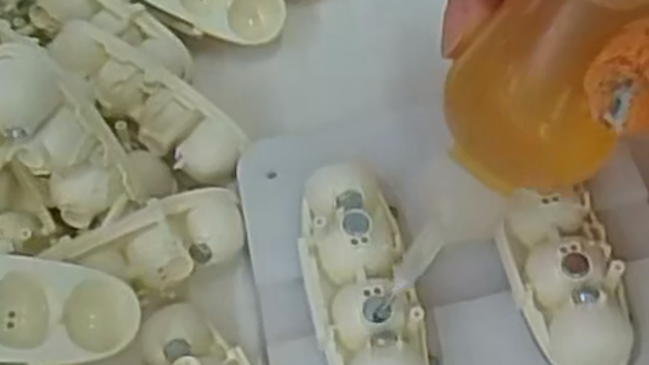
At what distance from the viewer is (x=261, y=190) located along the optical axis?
24.0cm

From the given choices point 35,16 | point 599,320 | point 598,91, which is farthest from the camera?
point 35,16

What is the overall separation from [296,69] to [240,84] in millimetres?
17

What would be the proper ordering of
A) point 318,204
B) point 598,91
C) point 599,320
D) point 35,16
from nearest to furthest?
point 598,91, point 599,320, point 318,204, point 35,16

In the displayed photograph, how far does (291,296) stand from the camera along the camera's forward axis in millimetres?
224

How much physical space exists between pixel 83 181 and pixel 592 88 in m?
0.129

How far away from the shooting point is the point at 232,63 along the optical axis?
0.915 feet

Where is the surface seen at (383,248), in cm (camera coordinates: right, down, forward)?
(1.4, 1.5, 21.5)

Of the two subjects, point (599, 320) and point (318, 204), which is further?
point (318, 204)

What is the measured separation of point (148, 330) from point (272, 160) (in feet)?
0.173

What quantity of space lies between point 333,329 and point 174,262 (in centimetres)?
4.6

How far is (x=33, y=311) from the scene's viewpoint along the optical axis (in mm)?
216

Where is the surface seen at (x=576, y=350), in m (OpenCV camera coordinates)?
(0.055, 0.037, 0.201)

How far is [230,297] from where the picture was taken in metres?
0.245

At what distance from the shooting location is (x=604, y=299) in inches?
7.84

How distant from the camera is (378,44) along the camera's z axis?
0.280 m

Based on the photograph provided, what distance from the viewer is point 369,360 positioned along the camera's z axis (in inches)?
7.83

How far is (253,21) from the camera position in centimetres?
27.9

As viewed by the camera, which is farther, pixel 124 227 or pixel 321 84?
pixel 321 84

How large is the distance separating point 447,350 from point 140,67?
0.111m

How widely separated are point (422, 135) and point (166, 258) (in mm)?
73

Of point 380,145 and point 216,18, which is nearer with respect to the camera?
point 380,145

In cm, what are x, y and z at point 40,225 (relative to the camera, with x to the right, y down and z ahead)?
(-7.4, 1.1, 24.3)
